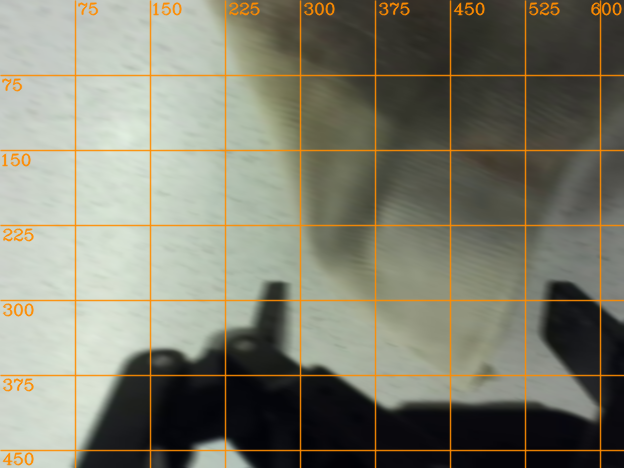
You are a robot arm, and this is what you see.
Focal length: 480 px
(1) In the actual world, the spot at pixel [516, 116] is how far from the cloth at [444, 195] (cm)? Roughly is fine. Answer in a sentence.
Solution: From the spot at pixel [516, 116] to the cloth at [444, 195] it is 4 centimeters.
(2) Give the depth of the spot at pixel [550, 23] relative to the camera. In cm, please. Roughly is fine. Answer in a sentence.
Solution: The range from the camera to the spot at pixel [550, 23] is 15 centimeters.
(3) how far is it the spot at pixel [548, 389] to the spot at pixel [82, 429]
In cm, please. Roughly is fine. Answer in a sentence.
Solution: The distance from the spot at pixel [548, 389] to the spot at pixel [82, 429] is 26 centimeters.
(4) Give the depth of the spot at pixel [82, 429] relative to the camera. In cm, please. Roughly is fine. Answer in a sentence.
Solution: The depth at the spot at pixel [82, 429] is 27 centimeters.
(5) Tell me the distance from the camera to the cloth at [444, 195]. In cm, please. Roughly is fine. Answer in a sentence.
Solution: The cloth at [444, 195] has a depth from the camera of 18 centimeters.
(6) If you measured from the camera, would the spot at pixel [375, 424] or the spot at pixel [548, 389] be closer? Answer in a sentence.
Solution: Out of the spot at pixel [375, 424] and the spot at pixel [548, 389], closest to the camera is the spot at pixel [375, 424].
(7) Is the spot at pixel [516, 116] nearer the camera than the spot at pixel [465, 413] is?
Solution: Nope
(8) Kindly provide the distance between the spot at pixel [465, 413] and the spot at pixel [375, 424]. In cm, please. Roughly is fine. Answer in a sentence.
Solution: Measured in 3D, the distance from the spot at pixel [465, 413] to the spot at pixel [375, 424] is 2 centimeters.
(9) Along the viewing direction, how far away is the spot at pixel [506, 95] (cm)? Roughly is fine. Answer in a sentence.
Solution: The spot at pixel [506, 95] is at a depth of 16 centimeters.
